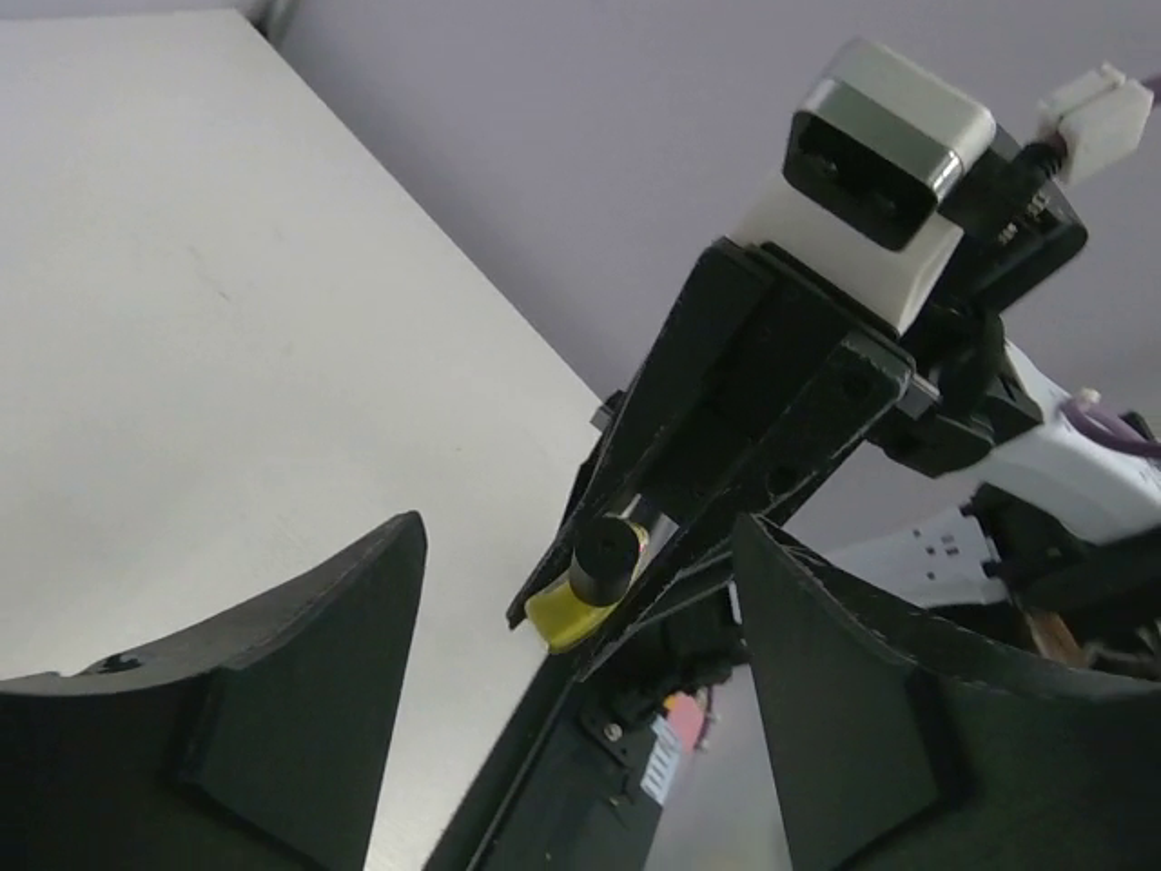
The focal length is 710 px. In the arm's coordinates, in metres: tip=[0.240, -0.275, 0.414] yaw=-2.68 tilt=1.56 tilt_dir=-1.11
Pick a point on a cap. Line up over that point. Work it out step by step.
Cap: pixel (608, 550)
Going straight down, the gripper lands at: (139, 824)
Offset right in the image: about 0.029 m
Offset up in the image: about 0.017 m
Image right, in the arm's axes = (cos(yaw), sin(yaw)) = (cos(-2.68), sin(-2.68)) = (-0.895, -0.445)
Image up, in the arm's axes = (-sin(yaw), cos(yaw)) = (0.445, -0.895)
Move = offset right * image right + offset up * image up = 0.029 * (-0.895, -0.445) + 0.017 * (0.445, -0.895) = (-0.018, -0.028) m
Target = tip + move = (0.240, -0.275) + (-0.018, -0.028) = (0.222, -0.303) m
Distance to move = sqrt((-0.018)^2 + (-0.028)^2) = 0.033 m
Lined up to begin with (within 0.02 m)? 0.033 >= 0.02, so no
